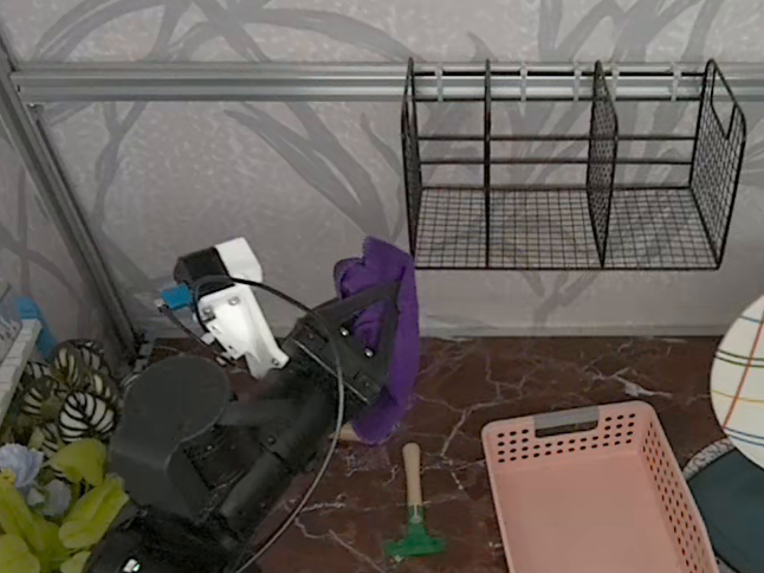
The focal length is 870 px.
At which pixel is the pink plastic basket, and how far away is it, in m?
(603, 525), 1.022 m
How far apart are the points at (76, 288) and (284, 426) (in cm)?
76.0
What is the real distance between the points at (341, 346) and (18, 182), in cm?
70.1
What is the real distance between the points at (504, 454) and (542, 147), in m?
0.37
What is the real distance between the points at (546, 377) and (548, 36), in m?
0.43
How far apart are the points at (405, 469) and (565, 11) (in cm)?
54.9
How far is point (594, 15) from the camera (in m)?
0.93
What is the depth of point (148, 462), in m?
0.44
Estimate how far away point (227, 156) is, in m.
1.05
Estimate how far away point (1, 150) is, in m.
0.98
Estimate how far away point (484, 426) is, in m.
1.02
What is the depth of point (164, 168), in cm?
106.4
